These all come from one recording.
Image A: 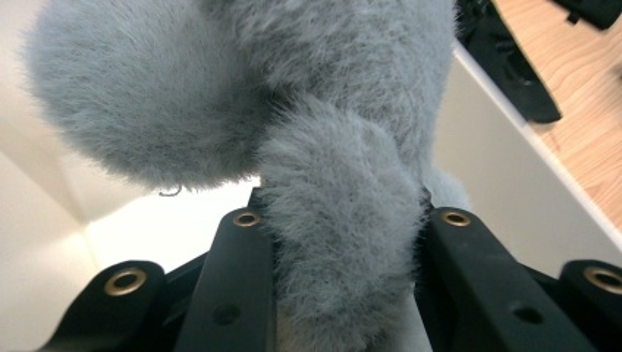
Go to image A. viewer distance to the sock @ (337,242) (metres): 0.072
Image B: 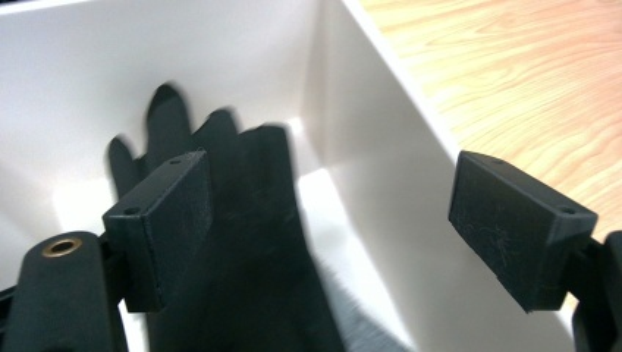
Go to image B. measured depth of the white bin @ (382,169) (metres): 0.195
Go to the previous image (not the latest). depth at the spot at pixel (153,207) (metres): 0.229
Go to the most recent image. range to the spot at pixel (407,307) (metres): 0.223
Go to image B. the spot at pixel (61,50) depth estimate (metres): 0.162
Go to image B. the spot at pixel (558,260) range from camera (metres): 0.069
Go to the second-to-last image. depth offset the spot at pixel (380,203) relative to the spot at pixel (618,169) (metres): -0.271
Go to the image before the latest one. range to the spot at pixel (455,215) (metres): 0.079
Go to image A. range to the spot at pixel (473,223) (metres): 0.076
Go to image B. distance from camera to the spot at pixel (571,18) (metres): 0.427
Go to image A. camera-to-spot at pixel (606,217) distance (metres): 0.315
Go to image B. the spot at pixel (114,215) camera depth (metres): 0.066
